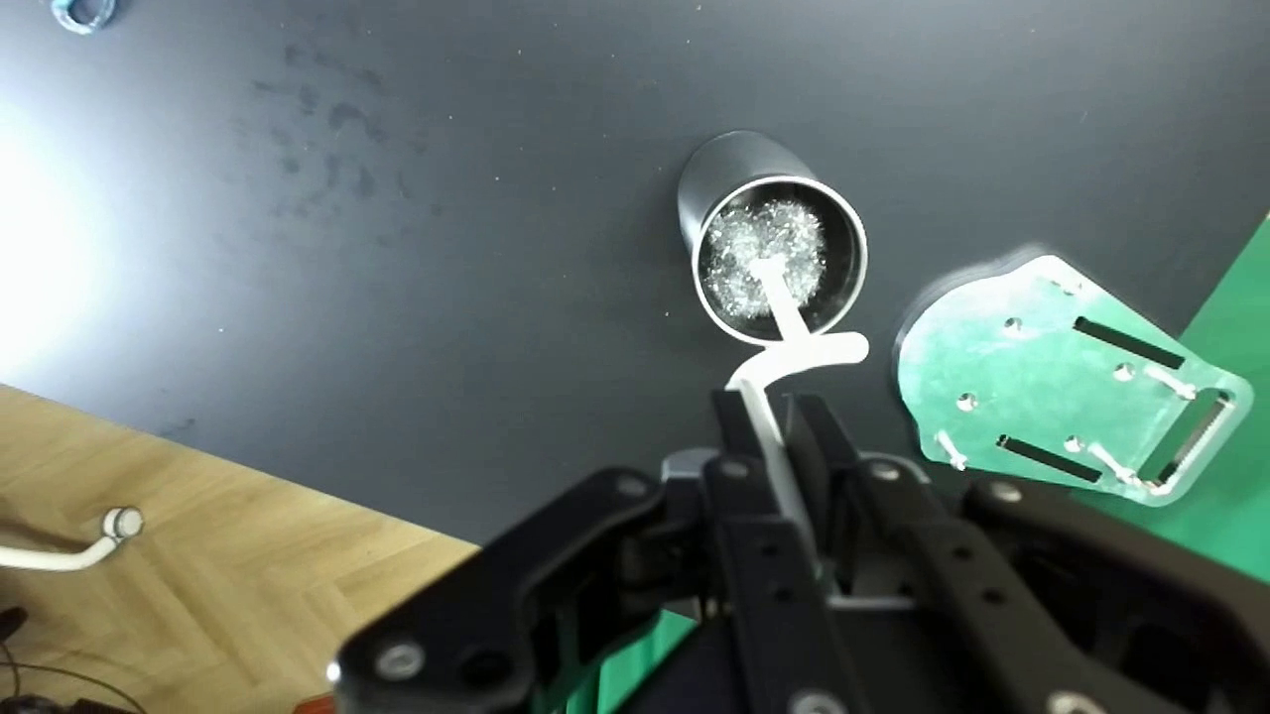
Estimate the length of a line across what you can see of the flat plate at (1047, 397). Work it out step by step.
True span ≈ 29.1 cm
Edge pixels: (914, 306), (1190, 487)
Span in the image = sqrt((1190 - 914)^2 + (487 - 306)^2) = 330 px
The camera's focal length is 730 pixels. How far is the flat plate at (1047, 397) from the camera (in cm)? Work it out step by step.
Depth = focal length * true span / span in the image = 730 * 29.1 / 330 = 64.4 cm
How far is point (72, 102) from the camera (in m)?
0.57
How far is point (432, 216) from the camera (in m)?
0.59
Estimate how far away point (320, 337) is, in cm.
63.3
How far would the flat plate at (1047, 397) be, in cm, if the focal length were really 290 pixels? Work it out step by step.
Depth = focal length * true span / span in the image = 290 * 29.1 / 330 = 25.6 cm
